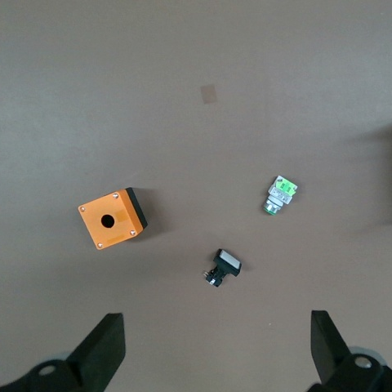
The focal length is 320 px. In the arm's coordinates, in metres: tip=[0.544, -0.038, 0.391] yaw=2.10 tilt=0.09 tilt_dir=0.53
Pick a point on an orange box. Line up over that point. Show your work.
Orange box: at (112, 218)
Spot straight below the gripper: (233, 195)
Gap right in the picture ≈ -0.189 m
Gap up in the picture ≈ -0.022 m
Picture right, in the arm's axes = (cos(yaw), sin(yaw)) = (cos(2.10), sin(2.10)) = (-0.505, 0.863)
Picture up, in the arm's axes = (-sin(yaw), cos(yaw)) = (-0.863, -0.505)
Move = gap right × picture right + gap up × picture up = -0.189 × (-0.505, 0.863) + (-0.022) × (-0.863, -0.505) = (0.114, -0.152) m
Goal = tip + move = (0.544, -0.038) + (0.114, -0.152) = (0.658, -0.190) m
Length of the move = √(0.114² + (-0.152)²) = 0.190 m
Already lined up (within 0.02 m)? 0.190 ≥ 0.02, so no
